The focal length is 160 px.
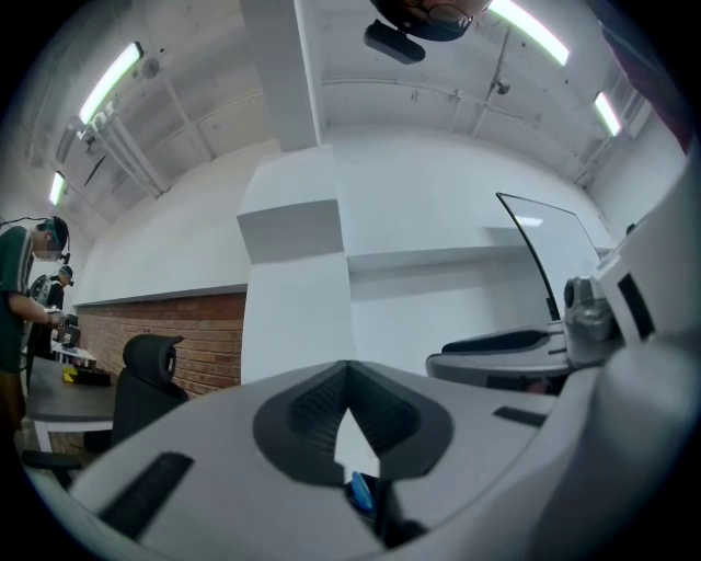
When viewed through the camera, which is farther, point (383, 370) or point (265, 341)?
point (265, 341)

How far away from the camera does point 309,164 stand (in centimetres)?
66.7

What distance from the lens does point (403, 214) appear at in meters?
0.75

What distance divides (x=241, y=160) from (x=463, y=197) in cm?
185.8

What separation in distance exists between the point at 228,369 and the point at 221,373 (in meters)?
0.05

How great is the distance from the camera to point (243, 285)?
26.56 inches

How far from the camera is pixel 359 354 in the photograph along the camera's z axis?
0.65 meters

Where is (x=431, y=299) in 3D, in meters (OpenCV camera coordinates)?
(0.381, 0.091, 0.732)

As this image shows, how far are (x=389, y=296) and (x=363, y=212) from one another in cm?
42.3

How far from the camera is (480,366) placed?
2.84 inches

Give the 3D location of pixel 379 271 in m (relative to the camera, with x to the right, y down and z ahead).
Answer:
(0.143, -0.045, 0.801)

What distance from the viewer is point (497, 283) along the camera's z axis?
0.75 meters

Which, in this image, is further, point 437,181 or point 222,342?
point 437,181

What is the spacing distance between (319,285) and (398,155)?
1.13 m

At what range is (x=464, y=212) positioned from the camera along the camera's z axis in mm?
770

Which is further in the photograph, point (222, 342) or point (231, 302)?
point (231, 302)

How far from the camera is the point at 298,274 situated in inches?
23.78
